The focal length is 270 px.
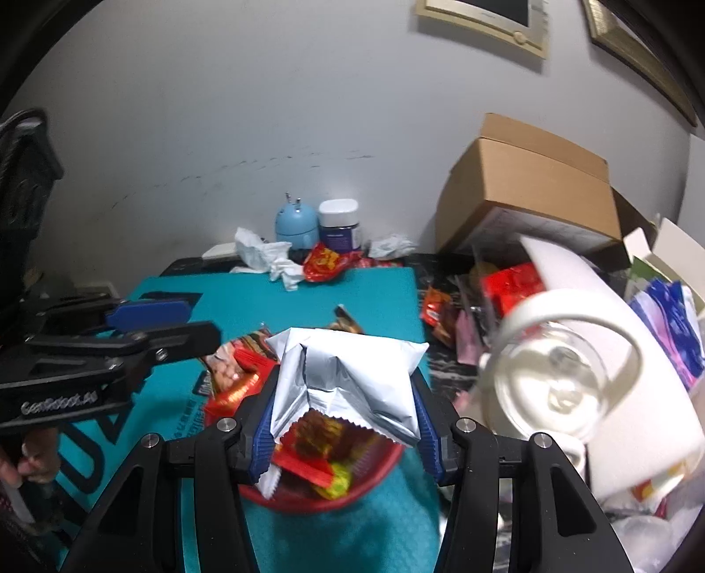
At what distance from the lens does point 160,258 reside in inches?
24.32

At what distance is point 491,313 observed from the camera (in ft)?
0.848

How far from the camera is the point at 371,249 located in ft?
1.484

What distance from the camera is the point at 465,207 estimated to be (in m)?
0.295

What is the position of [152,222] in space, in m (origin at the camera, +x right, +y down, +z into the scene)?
(-0.503, -0.202, 0.549)

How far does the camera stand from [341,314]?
218mm

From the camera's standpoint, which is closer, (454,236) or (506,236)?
(506,236)

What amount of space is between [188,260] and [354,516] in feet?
2.035

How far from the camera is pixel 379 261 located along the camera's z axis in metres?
0.474

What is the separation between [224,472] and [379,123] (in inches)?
19.04

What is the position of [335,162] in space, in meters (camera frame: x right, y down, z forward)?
(-0.020, -0.245, 0.438)

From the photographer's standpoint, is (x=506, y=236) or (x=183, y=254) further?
(x=183, y=254)

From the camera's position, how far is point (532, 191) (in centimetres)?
23.3

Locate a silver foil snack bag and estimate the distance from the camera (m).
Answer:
(348,374), 0.091 m

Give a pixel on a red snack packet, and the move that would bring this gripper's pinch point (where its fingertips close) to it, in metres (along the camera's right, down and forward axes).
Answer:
(324,264), offset (-0.036, -0.093, 0.294)

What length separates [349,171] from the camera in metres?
0.445

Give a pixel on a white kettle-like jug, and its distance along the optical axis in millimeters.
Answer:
(555, 382), 106 millimeters

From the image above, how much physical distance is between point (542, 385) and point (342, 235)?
396 mm

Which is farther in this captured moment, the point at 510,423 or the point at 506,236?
the point at 506,236

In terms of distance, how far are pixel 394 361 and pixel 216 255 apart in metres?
0.522
